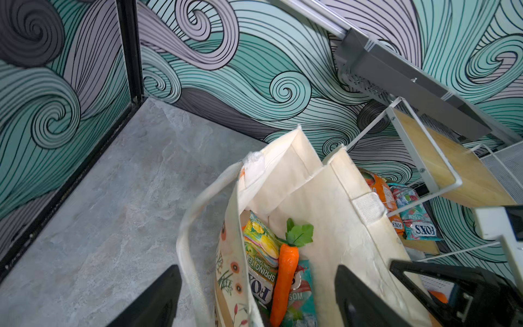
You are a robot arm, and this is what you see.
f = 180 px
Question: In the camera view, is neither 'the gripper is right of the carrot located at [289, 254]' nor 'the carrot located at [289, 254] is left of the gripper' false?
Options: yes | no
Answer: no

Question: With the camera's leftward direction counted as positive, is the sideways correction the gripper needs to line up with the carrot located at [289, 254] positive or negative?
Options: negative | positive
Answer: negative

